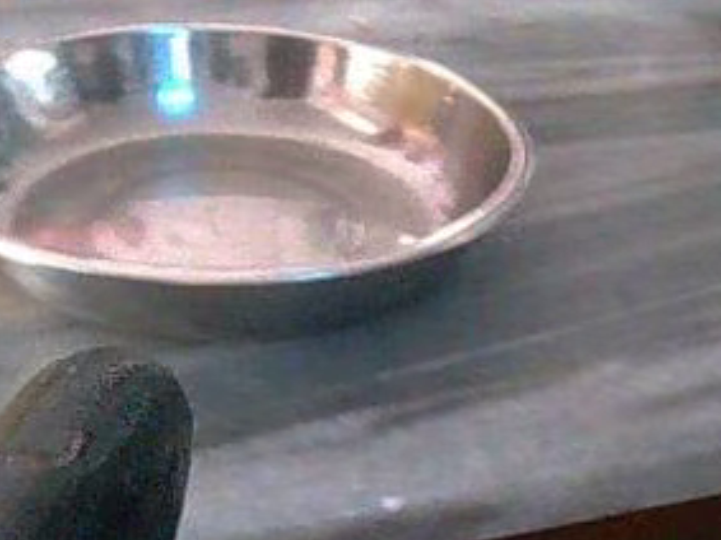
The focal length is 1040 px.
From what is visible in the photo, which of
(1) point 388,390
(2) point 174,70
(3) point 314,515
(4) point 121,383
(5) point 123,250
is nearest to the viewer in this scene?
(4) point 121,383

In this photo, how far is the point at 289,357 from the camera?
0.24 m

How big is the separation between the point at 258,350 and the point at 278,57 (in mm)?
123

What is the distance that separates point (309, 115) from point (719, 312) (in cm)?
13.7

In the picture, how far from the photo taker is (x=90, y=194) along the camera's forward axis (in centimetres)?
28.4

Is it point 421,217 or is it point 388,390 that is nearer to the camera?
point 388,390

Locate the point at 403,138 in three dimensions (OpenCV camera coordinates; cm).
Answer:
(1.3, -3.9, 31.4)

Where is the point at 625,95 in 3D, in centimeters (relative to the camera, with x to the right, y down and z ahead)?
(10.5, -6.9, 40.7)

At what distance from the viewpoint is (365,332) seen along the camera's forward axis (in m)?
0.25

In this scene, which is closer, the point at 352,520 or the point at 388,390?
the point at 352,520

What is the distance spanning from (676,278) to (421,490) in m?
0.12

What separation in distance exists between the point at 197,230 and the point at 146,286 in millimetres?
68

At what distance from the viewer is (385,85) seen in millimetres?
321

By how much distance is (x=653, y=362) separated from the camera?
24.4 centimetres

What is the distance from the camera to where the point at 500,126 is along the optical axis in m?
0.29

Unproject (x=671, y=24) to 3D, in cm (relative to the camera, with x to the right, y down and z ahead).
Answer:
(15.0, -11.9, 49.6)

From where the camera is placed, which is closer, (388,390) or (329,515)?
(329,515)

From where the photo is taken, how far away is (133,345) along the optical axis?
0.24m

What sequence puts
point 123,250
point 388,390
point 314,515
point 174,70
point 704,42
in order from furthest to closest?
point 704,42
point 174,70
point 123,250
point 388,390
point 314,515

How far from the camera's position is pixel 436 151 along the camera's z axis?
307 millimetres

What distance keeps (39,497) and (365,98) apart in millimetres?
261

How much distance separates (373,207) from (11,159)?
97 mm

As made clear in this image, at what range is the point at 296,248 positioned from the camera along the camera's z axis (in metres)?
0.28
